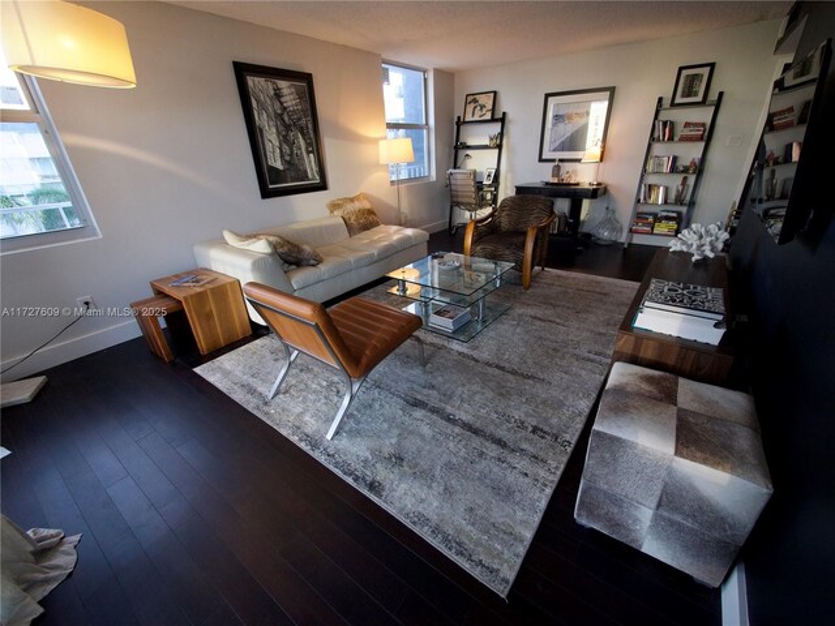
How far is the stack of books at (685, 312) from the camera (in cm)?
143.4
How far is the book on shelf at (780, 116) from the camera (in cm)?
142.8
